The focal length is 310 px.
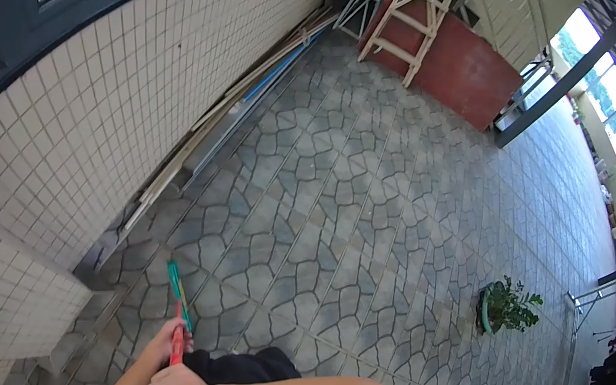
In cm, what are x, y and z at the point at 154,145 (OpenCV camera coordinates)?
(-75.8, -23.9, 136.4)

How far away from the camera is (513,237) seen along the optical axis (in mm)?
2710

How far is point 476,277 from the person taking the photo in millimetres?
2207

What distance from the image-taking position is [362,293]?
1.774 m

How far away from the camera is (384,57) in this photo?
3.042 m

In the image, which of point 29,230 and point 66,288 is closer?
point 29,230

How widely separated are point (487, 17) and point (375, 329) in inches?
121.92

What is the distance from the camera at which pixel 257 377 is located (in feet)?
1.604

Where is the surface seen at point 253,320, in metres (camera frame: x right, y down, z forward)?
(-0.267, 0.664, 1.464)

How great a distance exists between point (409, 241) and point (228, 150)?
4.563 ft

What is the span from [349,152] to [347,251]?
2.539 feet

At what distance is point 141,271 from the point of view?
52.29 inches

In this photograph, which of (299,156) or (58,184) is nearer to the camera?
(58,184)

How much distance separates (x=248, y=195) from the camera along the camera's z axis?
178.8 cm

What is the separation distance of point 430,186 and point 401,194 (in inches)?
15.33

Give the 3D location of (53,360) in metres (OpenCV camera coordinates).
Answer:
(-1.157, 0.815, 0.887)

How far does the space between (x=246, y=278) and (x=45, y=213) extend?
104.7 cm

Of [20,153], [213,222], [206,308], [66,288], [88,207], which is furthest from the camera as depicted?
[213,222]

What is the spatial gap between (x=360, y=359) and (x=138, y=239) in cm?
141.4

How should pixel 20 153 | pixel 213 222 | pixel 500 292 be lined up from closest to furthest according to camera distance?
1. pixel 20 153
2. pixel 213 222
3. pixel 500 292

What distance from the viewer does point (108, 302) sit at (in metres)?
1.175

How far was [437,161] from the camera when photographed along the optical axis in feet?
8.686

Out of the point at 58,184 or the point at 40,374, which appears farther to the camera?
the point at 40,374
